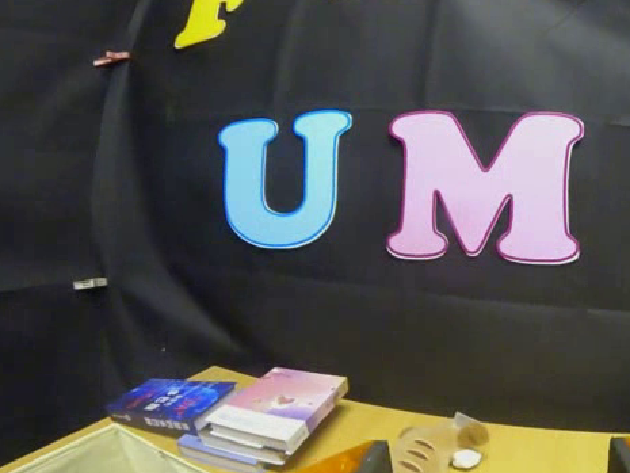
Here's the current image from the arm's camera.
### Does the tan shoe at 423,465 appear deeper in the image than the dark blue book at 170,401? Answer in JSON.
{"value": false}

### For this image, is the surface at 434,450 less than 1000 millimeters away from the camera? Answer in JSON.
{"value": true}

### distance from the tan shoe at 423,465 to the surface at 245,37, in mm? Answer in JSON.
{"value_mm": 1097}

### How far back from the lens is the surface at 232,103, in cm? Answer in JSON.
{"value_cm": 103.8}

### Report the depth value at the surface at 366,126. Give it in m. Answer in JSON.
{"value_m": 0.869}

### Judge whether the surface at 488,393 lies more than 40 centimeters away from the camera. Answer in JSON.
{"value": true}

